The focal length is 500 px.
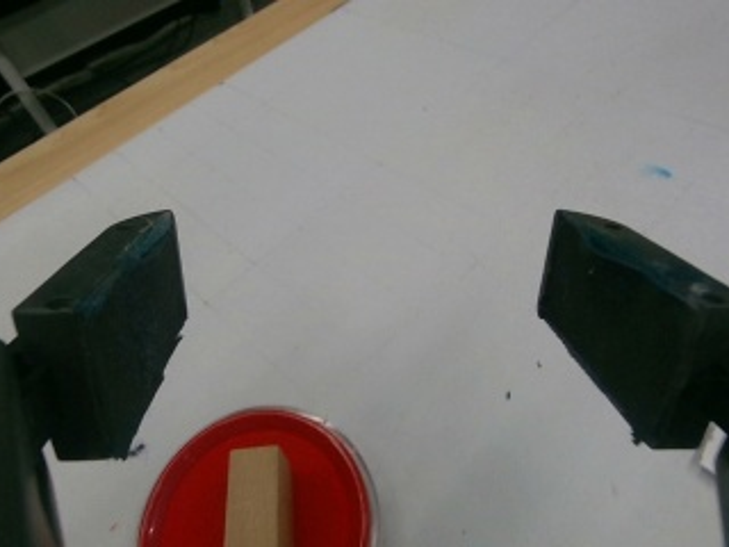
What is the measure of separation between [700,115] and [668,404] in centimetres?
25.3

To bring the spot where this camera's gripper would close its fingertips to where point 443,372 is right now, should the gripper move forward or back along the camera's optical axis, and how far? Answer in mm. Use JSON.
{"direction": "forward", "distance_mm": 88}

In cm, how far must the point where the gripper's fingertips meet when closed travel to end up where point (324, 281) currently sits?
12.3

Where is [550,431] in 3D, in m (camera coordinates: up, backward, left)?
(-0.056, -0.178, -0.065)

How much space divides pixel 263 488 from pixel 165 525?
4.8 centimetres

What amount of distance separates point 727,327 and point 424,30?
1.091 ft

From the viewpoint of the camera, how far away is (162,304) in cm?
9.5

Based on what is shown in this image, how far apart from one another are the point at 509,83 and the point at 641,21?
105 millimetres

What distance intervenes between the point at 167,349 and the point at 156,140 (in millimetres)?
258

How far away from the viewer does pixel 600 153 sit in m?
0.259

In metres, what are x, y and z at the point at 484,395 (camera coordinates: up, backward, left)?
(-0.046, -0.189, -0.045)

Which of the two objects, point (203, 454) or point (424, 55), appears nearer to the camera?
point (203, 454)

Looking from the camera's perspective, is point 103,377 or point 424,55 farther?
point 424,55

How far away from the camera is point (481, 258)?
22.7cm

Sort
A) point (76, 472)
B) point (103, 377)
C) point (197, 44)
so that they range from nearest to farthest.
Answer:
point (103, 377) < point (76, 472) < point (197, 44)

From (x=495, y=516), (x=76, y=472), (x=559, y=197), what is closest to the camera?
(x=495, y=516)

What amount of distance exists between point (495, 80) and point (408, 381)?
8.07 inches

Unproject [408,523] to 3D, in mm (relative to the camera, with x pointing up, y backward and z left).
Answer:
(-83, -165, -15)

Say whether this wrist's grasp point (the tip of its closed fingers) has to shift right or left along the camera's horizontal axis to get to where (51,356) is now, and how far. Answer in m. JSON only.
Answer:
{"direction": "left", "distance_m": 0.043}

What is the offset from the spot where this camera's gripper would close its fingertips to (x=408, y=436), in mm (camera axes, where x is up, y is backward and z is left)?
(-64, -74, -17)

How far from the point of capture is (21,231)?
0.899 feet

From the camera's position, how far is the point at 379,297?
220 mm

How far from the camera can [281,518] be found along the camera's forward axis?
139mm

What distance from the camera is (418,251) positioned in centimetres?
23.3

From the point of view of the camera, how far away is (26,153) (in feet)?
1.158

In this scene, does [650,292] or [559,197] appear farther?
[559,197]

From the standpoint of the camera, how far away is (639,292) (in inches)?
3.22
